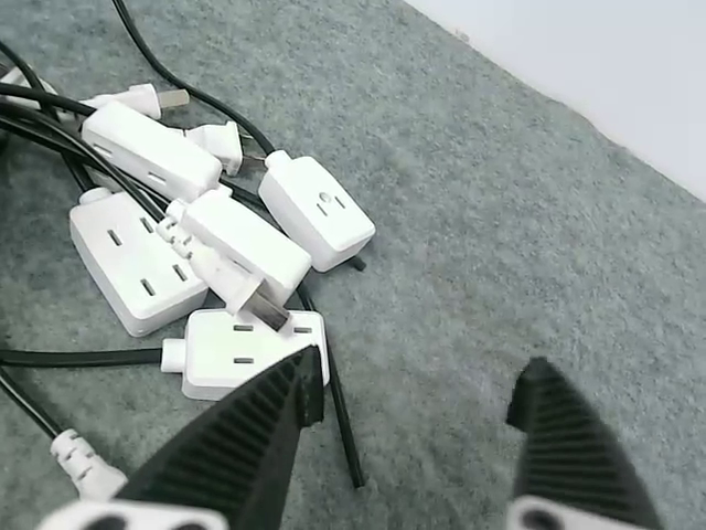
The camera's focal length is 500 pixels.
**Give me a length estimate for the low socket block at column 150, row 287.**
5.4 centimetres

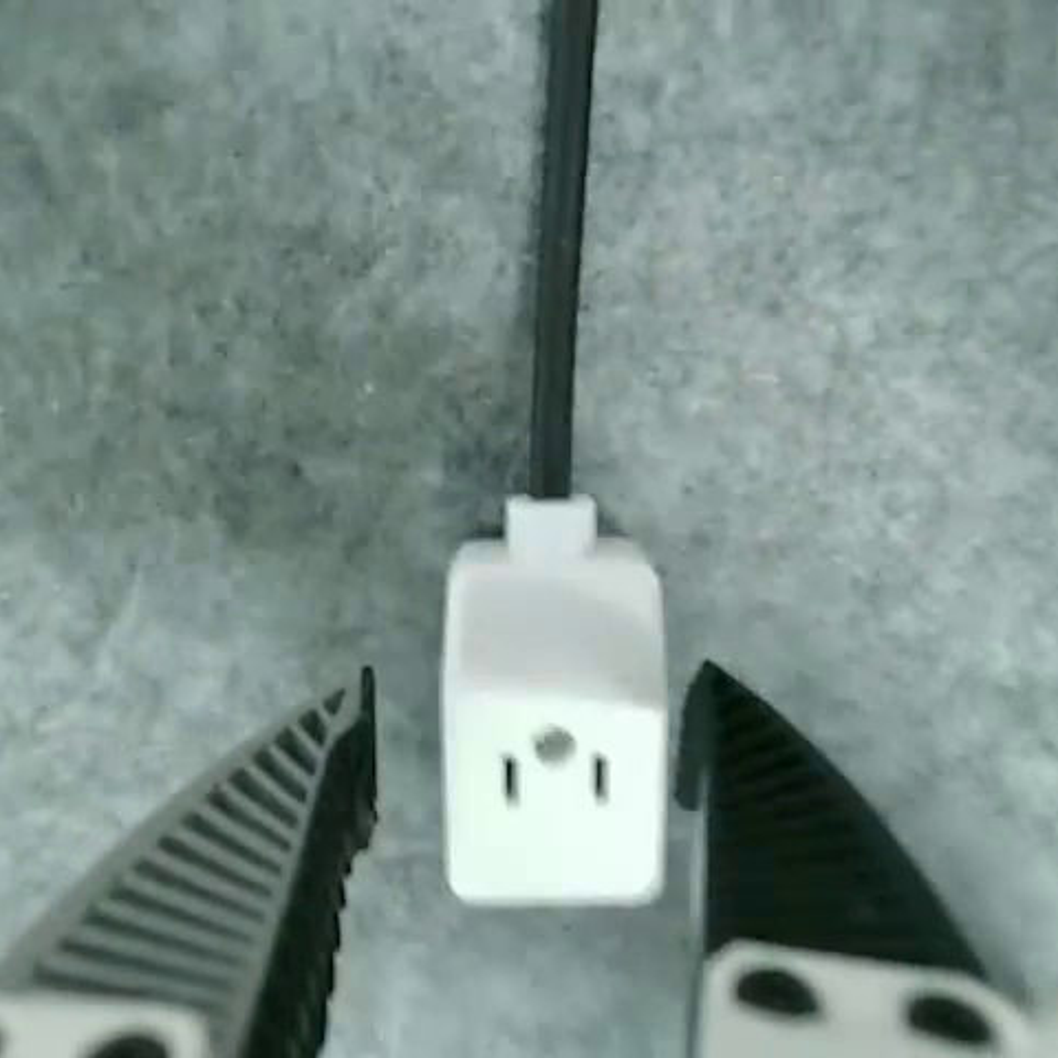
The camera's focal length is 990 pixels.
**Give me a length estimate for the white plug at column 552, row 633.**
5.3 centimetres

